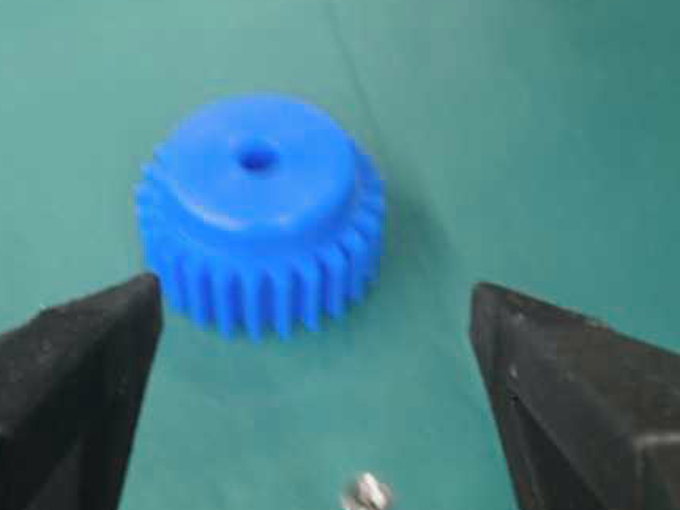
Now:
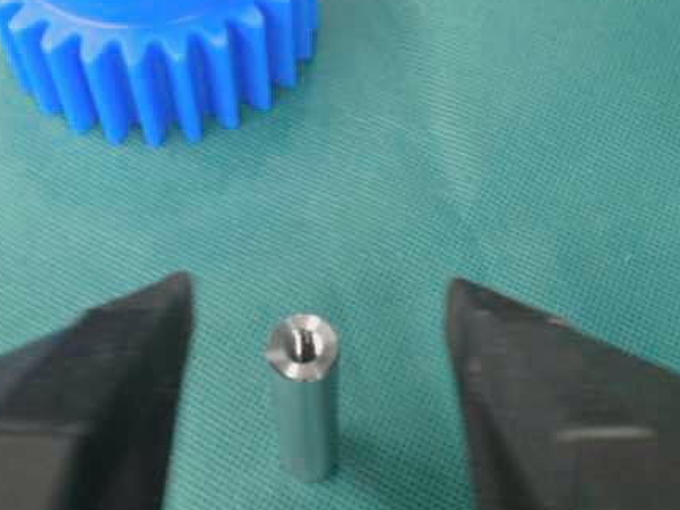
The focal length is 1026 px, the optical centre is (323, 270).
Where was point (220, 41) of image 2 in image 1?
[309, 269]
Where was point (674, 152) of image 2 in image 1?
hidden
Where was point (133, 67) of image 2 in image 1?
[246, 285]
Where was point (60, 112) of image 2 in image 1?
[188, 316]
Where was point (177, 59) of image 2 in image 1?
[278, 281]
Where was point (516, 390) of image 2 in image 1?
on the gripper
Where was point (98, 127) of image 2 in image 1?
[215, 328]
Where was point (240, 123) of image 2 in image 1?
[319, 327]
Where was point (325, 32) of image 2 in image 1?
[385, 262]
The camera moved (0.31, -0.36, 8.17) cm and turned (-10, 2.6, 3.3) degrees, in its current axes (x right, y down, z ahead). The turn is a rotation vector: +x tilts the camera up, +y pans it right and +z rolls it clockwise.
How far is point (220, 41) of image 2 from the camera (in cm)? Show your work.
In image 1: (309, 269)
Lens distortion: small
Corrected for the turn = (309, 269) rotated by (10, -2.6, -3.3) degrees = (256, 90)
Shift in y = 90 - 41 = 49 px
Pixels from centre = 90 - 270 = -180 px
Depth = (focal length * move down - pixels from centre * move ahead) / shift = (1026 * (-0.36) - (-180) * 8.17) / 49 = (-369.36 - (-1470.6)) / 49 = 1101.24 / 49 = 22.5 cm
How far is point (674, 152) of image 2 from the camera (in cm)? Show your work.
In image 1: hidden, so can't triangulate
Estimated depth ≈ 24.0 cm
